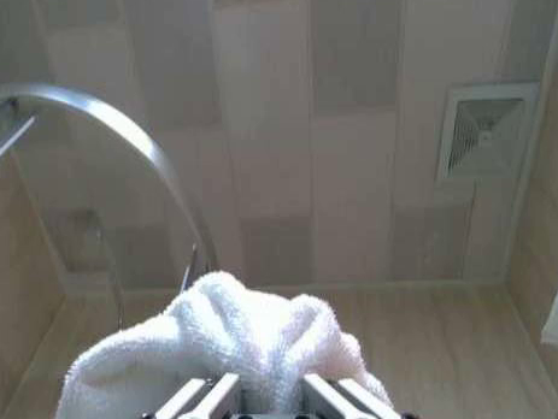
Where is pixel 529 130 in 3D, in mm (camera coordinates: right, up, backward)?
(877, 205, -1475)

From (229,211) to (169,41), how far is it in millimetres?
552

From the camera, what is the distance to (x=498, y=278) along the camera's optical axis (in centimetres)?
174.0

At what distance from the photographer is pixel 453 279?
175.2cm

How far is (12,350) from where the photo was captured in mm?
1476

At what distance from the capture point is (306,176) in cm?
157.7

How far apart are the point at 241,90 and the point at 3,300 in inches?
44.35

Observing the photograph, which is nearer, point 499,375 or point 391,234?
point 499,375

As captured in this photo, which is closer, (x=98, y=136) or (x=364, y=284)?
(x=98, y=136)

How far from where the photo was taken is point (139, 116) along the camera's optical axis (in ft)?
4.868

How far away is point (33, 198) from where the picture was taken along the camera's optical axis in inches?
64.39

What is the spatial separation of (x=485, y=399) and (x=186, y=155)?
128.0 cm

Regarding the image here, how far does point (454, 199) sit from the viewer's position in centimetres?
159.9

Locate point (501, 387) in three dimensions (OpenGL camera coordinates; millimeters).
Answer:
(785, -474, -1428)

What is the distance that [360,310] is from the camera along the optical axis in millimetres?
1705

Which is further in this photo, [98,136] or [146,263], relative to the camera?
[146,263]

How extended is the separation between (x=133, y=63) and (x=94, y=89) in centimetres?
16.8
